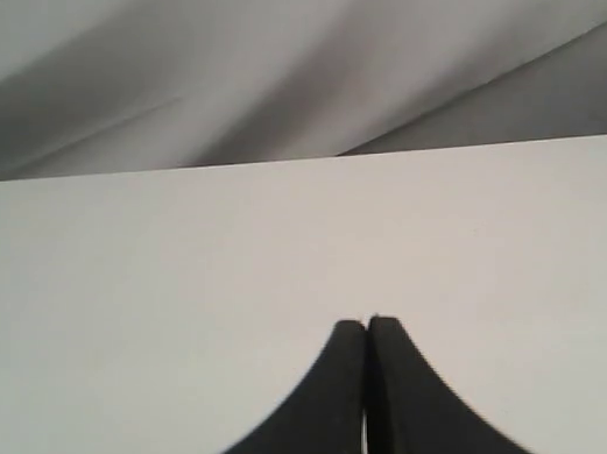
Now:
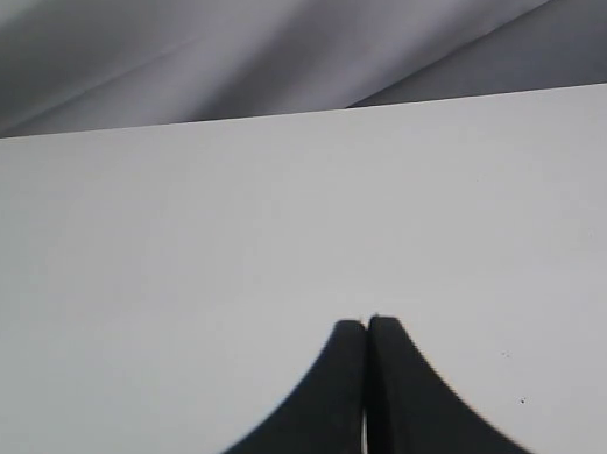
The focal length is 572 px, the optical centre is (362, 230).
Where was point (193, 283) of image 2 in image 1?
[196, 329]
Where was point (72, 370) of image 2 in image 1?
[75, 416]
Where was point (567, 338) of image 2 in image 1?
[564, 390]
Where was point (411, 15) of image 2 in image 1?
[412, 66]
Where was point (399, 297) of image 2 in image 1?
hidden
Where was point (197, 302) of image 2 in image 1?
[199, 348]
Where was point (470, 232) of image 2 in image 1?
[468, 281]
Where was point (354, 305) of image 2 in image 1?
hidden
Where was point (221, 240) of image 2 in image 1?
[225, 286]
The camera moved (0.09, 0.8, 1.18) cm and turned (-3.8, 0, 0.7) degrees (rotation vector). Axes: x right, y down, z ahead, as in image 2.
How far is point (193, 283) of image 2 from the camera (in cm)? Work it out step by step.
In image 1: (196, 329)
Lens distortion: small
Without the rotation = (196, 329) rotated by (3.8, 0, -0.7) degrees = (199, 292)
Disparity in y = 292 - 283 = 9 px, too small to triangulate
Depth by eye ~ 43.0 cm
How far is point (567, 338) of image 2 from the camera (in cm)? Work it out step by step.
In image 1: (564, 390)
Lens distortion: small
Without the rotation = (564, 390) rotated by (3.8, 0, -0.7) degrees = (562, 347)
Disparity in y = 347 - 338 = 9 px, too small to triangulate
Depth by eye ~ 34.8 cm
